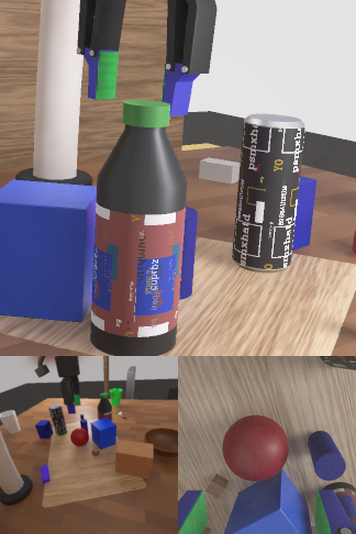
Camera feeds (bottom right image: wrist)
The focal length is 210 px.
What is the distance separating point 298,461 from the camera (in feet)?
0.902

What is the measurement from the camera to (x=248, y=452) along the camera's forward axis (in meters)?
0.199

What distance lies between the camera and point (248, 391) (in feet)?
0.812

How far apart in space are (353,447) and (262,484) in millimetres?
123

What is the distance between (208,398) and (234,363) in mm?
52

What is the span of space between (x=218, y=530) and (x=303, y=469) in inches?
6.41

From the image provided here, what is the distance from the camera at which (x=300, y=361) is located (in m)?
0.231

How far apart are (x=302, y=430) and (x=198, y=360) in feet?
0.465

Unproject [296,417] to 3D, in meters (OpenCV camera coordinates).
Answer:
(0.036, -0.033, 0.254)

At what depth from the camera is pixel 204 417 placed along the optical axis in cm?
26.4

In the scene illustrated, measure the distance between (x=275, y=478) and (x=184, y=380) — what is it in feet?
0.509

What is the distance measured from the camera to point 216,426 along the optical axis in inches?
10.50

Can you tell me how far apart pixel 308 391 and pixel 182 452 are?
0.177m

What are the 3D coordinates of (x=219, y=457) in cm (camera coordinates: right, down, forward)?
(-6.1, 1.6, 28.2)

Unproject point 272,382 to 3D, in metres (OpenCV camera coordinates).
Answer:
(0.007, -0.071, 0.241)

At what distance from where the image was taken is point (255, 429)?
0.203 metres

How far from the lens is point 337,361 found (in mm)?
161

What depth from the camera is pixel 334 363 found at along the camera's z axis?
181 mm
